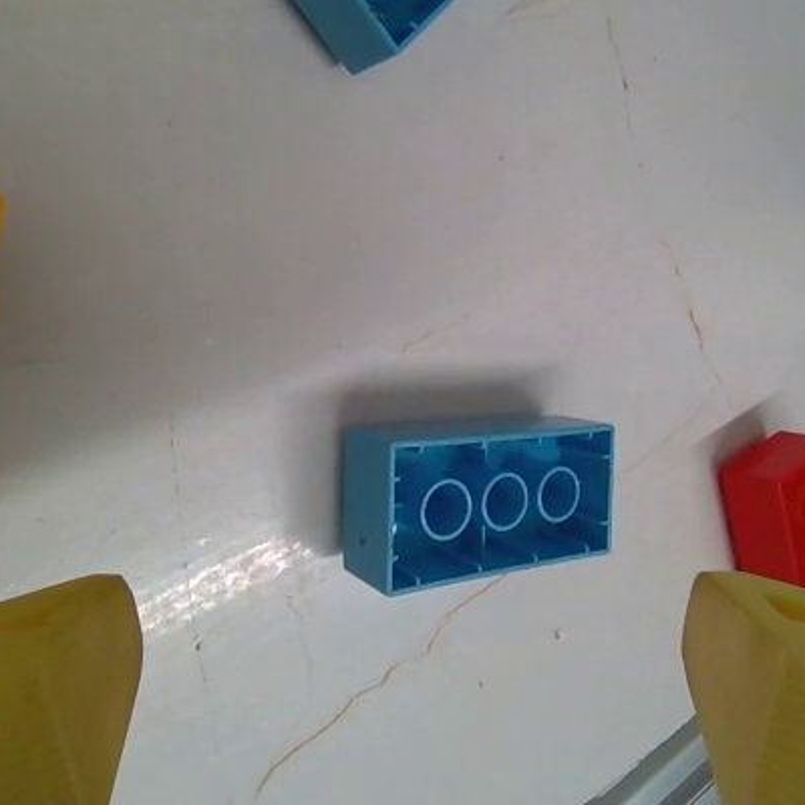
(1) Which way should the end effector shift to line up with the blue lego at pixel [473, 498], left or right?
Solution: Right, I think.
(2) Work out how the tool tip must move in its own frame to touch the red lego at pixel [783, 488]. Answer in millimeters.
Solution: Shift 111 mm to the right, 72 mm down and 118 mm forward.
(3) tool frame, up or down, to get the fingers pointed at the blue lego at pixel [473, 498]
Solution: Move down.
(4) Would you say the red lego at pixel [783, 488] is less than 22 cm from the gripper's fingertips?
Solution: Yes.
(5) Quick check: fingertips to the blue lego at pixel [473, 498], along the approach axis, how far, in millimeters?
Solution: Around 71 mm to go.
